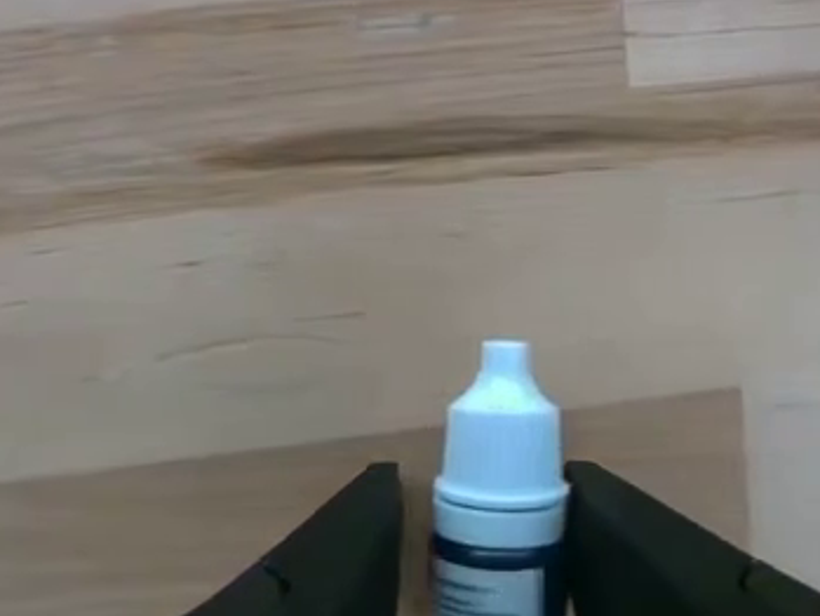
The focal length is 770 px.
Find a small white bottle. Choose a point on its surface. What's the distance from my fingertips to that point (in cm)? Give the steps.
Where the fingertips would meet: pixel (494, 512), depth: about 10.9 cm
Small white bottle: pixel (499, 487), depth: about 10.0 cm
Ahead = object depth - fingertip depth = 10.0 - 10.9 = -0.9 cm
Right of the fingertips: about 0.0 cm
Down from the fingertips: about -0.5 cm
Total distance = sqrt(ahead^2 + right^2 + down^2) = sqrt((-0.9)^2 + 0.0^2 + (-0.5)^2) = 1.0 cm
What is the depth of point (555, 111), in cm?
11.0
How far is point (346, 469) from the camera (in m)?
0.118
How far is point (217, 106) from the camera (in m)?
0.106
